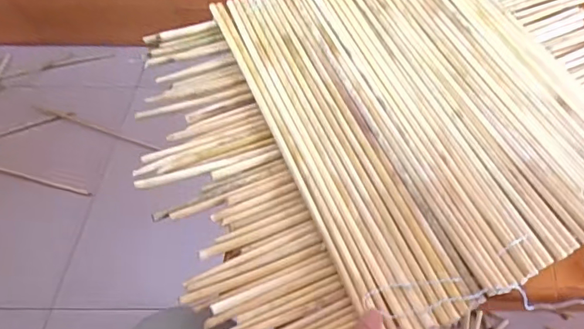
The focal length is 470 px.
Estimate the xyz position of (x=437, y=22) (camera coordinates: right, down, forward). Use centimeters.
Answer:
(18.9, -18.1, 59.7)

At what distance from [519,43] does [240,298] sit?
44.4 centimetres

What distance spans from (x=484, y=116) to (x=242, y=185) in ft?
0.886

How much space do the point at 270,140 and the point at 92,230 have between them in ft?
2.283

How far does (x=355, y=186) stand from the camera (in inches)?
18.15

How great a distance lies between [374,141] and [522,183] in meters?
0.158

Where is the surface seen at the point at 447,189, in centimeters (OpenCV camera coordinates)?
(15.6, 2.4, 44.5)

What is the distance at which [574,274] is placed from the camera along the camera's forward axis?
38.8 cm

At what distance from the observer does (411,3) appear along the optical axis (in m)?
0.624

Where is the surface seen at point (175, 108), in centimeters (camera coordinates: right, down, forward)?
(-12.8, -6.2, 58.7)

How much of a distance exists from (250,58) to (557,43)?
381mm

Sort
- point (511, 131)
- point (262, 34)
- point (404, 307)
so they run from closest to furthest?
1. point (404, 307)
2. point (511, 131)
3. point (262, 34)

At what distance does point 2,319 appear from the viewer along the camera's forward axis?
0.910 meters

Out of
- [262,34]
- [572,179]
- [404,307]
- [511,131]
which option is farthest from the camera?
[262,34]

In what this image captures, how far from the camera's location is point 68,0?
1.451m

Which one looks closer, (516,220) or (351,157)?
(516,220)

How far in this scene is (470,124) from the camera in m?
0.488

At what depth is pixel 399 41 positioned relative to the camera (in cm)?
58.3

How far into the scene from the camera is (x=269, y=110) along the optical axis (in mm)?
541

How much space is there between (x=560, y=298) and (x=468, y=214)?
0.115 metres

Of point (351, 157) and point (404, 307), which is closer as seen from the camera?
point (404, 307)

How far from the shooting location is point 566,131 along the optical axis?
1.517 feet

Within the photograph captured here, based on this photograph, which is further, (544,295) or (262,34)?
(262,34)
